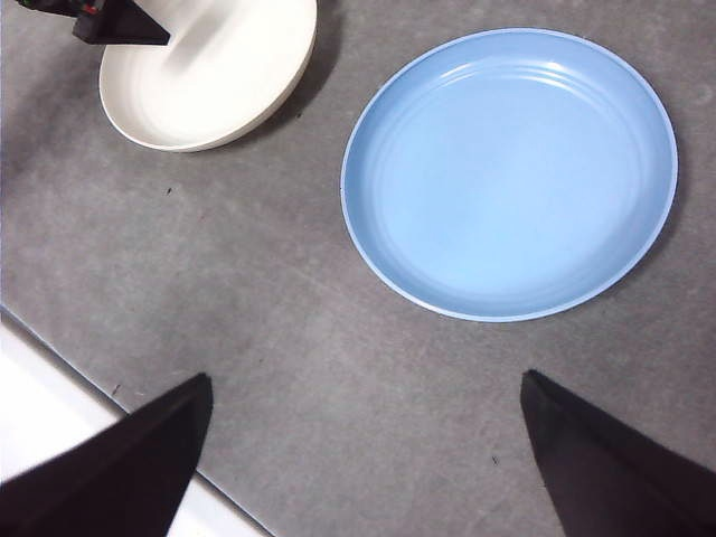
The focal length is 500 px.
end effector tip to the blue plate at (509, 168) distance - 9.7 in
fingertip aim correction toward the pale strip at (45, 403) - left 9.4 in, then down 6.2 in
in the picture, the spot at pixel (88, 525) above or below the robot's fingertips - below
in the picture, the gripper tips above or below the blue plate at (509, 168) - below
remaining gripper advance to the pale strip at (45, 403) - 8.3 in
